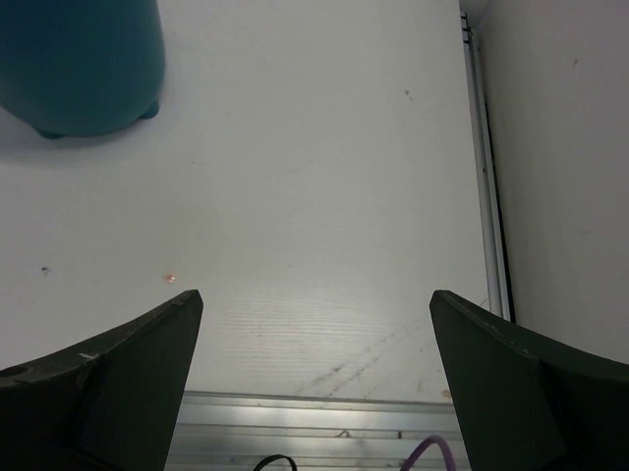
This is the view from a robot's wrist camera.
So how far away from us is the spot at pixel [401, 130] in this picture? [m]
0.564
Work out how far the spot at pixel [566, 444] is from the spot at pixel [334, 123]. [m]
0.520
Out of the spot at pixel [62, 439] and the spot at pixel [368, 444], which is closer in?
spot at pixel [62, 439]
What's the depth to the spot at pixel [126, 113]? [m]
0.443
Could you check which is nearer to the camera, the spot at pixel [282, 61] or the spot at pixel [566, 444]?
spot at pixel [566, 444]
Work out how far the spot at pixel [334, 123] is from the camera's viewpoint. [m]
0.547
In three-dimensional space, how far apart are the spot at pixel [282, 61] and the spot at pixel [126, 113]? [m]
0.240
